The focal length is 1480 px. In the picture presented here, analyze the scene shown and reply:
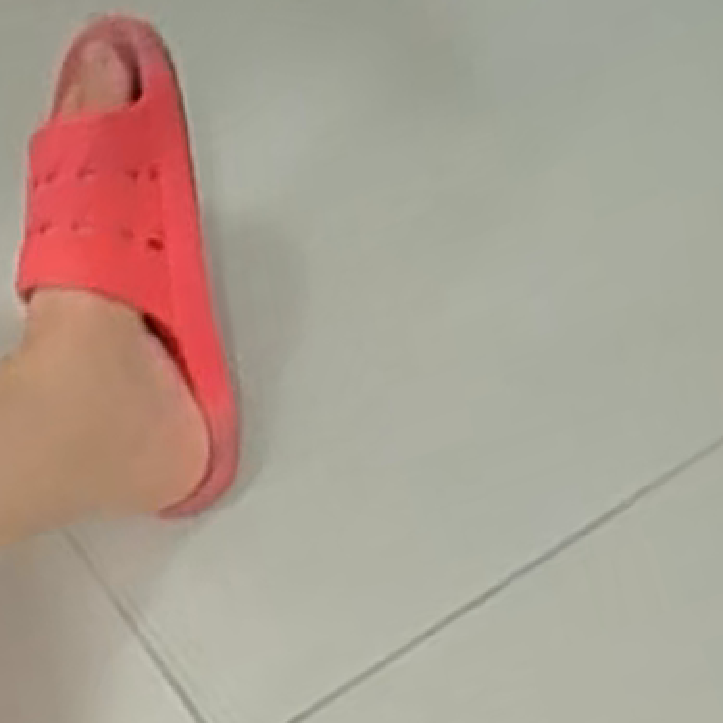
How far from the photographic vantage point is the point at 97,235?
0.72 meters

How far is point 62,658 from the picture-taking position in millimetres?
707

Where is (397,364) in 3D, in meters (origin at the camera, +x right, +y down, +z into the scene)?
(0.019, 0.002, 0.819)

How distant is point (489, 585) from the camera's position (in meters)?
0.75

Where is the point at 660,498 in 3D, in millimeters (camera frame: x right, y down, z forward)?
(152, 72, 777)

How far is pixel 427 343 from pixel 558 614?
6.77 inches

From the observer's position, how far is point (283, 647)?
72.2 cm

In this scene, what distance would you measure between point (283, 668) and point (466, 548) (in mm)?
114

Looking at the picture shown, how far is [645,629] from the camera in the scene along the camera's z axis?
2.426 feet

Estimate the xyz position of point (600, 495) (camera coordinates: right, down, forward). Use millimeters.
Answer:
(122, 70, 775)

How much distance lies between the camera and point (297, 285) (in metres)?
0.84

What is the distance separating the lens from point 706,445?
79.8 cm

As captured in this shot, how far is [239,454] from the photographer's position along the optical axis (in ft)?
2.50

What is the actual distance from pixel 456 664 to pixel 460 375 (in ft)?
0.55

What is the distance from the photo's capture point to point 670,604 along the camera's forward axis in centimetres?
74.5
